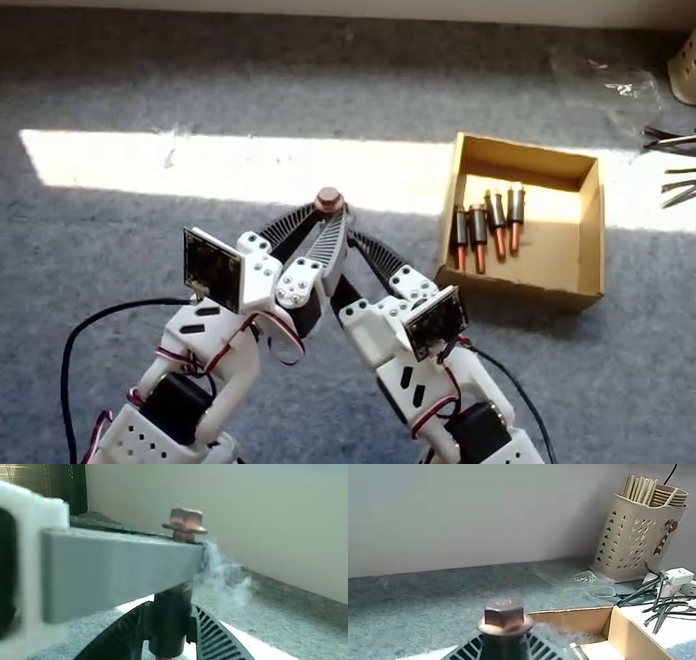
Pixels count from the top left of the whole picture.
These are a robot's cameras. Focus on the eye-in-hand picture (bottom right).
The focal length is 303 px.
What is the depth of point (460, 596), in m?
0.459
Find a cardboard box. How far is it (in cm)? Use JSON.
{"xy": [642, 653], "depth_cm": 37.2}
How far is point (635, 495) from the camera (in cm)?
59.4
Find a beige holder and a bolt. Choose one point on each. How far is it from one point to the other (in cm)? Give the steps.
Beige holder: pixel (642, 527), depth ~ 57.5 cm
Bolt: pixel (505, 615), depth ~ 10.9 cm
Difference in the image plane ~ 27.5 cm
Depth difference = 57.5 - 10.9 = 46.6 cm
Distance = sqrt(difference in the image plane**2 + depth difference**2) = sqrt(27.5**2 + 46.6**2) = 54.1 cm
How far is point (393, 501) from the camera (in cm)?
42.4
